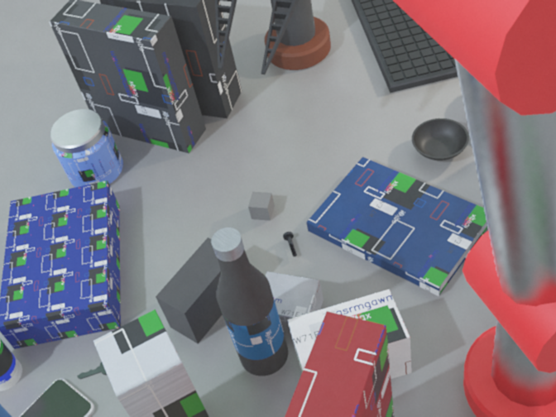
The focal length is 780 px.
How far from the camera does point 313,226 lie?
1.047 metres

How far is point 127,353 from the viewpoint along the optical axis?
0.745 metres

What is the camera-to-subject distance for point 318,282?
3.137 feet

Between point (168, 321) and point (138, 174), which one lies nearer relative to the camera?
point (168, 321)

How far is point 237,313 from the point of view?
831 millimetres

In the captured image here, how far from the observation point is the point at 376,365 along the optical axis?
68.4 cm

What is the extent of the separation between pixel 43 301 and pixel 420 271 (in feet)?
1.557

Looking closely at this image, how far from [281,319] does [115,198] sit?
34.0 centimetres

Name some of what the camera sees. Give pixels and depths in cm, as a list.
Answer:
- bowl (440,139): 113.1 cm
- book (400,224): 102.5 cm
- jar (85,148): 111.1 cm
- cube (261,206): 107.0 cm

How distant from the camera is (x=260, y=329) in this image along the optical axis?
0.860m

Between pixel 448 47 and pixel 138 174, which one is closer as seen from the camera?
pixel 448 47

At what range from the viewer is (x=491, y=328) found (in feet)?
2.934

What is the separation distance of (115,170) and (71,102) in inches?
8.65

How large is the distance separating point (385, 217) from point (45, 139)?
582 mm

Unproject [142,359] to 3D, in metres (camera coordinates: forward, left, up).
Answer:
(0.739, 0.128, -0.143)

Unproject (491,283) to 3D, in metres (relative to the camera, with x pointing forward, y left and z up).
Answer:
(0.716, -0.193, -0.068)

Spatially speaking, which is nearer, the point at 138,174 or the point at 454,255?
the point at 454,255

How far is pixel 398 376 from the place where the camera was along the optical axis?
2.987 feet
